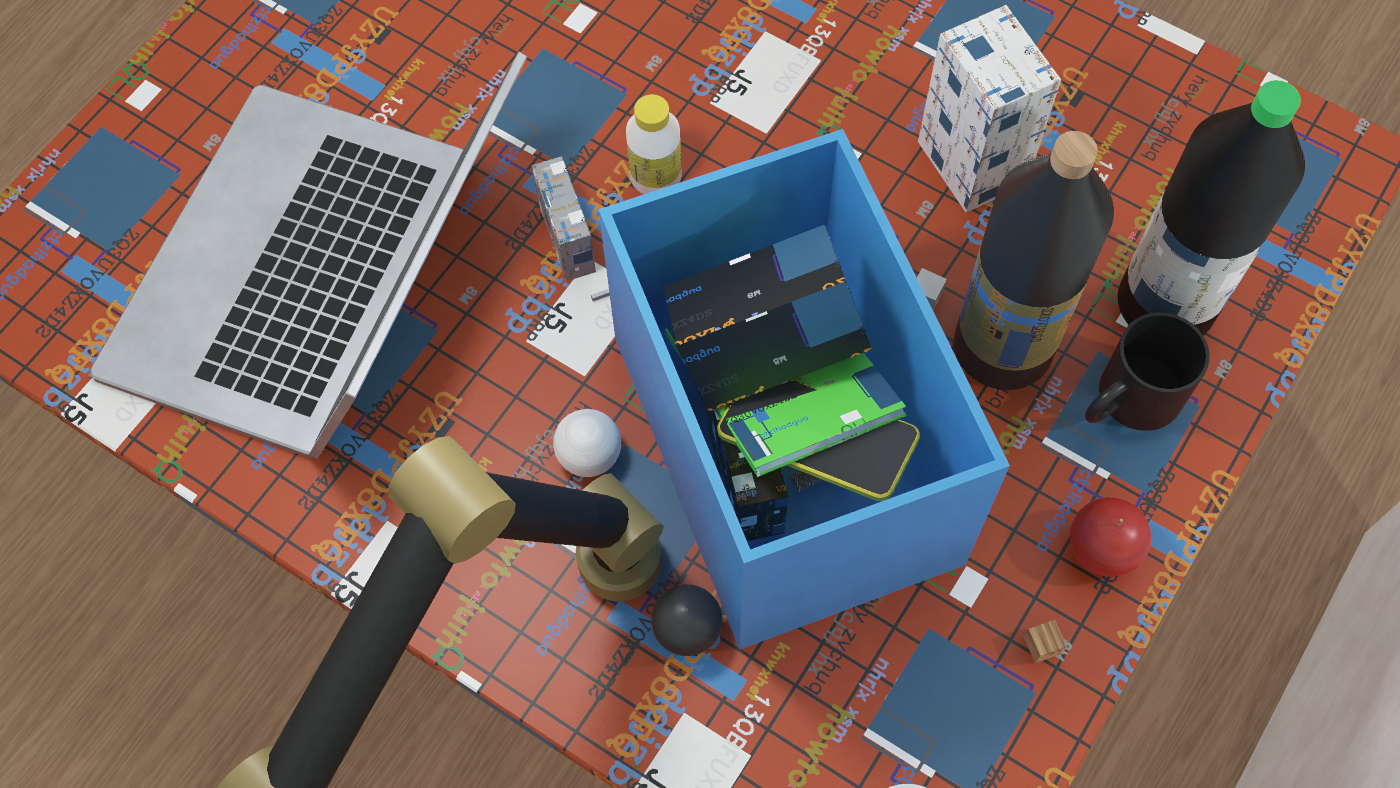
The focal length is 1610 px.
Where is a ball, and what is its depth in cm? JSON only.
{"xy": [686, 620], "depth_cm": 125.5}
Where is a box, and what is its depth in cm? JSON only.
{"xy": [564, 218], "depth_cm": 139.1}
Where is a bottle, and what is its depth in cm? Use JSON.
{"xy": [653, 145], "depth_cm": 140.7}
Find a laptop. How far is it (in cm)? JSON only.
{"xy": [288, 268], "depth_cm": 143.6}
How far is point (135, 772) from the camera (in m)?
2.005
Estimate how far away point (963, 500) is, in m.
1.163
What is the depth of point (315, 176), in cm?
147.5
